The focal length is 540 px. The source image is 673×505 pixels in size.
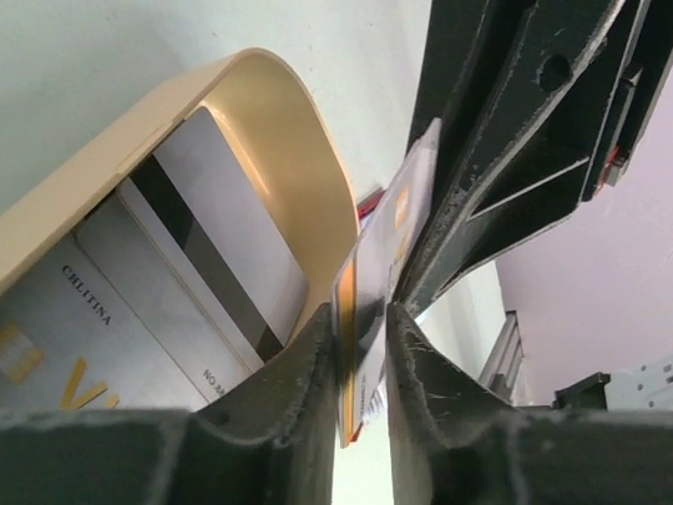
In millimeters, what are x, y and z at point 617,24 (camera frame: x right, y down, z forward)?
(76, -62, 139)

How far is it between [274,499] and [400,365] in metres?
0.047

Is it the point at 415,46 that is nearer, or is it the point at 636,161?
the point at 415,46

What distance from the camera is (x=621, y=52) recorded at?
142mm

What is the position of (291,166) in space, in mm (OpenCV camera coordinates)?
(-19, -37, 231)

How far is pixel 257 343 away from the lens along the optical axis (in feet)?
0.624

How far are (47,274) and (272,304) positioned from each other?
88 mm

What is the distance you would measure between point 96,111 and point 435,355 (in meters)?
0.139

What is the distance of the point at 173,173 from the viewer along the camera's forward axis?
0.545 feet

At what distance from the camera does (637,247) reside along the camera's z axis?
0.743 meters

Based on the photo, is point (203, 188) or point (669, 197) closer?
point (203, 188)

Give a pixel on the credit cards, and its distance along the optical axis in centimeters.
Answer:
[367, 261], 13.6 centimeters

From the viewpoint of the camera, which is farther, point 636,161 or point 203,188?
point 636,161

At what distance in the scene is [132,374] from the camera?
0.141 m

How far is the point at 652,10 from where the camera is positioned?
14.8cm

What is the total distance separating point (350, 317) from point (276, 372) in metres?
0.040

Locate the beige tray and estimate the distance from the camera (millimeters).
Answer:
(298, 111), 217 millimeters

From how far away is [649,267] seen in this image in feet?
2.432

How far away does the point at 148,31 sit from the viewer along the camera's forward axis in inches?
8.09
